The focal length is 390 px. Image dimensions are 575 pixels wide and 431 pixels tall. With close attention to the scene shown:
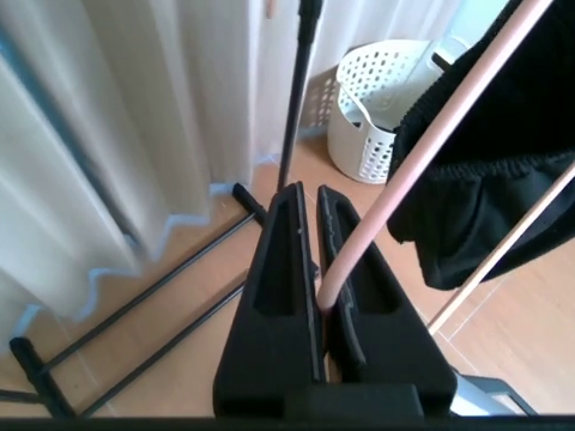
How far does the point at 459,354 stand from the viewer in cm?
116.8

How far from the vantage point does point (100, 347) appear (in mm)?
1085

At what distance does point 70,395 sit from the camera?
3.354 ft

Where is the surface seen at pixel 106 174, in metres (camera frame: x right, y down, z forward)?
(-0.366, -0.083, 0.781)

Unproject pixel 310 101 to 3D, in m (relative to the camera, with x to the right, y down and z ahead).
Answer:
(0.077, -0.387, 1.329)

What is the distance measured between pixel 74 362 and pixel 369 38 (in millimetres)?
1308

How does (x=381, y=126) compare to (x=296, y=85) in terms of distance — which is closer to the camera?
(x=296, y=85)

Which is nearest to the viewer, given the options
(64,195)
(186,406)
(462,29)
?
(64,195)

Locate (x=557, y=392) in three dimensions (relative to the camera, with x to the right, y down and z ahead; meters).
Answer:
(0.779, 0.511, 1.136)

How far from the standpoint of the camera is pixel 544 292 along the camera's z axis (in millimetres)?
1284

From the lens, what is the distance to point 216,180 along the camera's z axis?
1291 millimetres

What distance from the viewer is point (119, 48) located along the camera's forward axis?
2.135 feet

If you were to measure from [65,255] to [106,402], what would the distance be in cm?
40.5

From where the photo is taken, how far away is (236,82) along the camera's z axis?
895mm

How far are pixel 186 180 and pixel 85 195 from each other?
0.300m

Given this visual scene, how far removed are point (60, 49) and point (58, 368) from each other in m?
0.879

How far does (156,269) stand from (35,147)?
634mm

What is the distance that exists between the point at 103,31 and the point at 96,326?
0.825 meters

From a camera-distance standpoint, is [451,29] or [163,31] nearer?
[163,31]

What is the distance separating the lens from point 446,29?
5.058ft

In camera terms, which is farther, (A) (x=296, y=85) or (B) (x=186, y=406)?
(B) (x=186, y=406)

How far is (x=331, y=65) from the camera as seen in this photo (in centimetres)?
121.0

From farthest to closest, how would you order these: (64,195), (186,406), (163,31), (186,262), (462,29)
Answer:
(462,29) → (186,262) → (186,406) → (64,195) → (163,31)
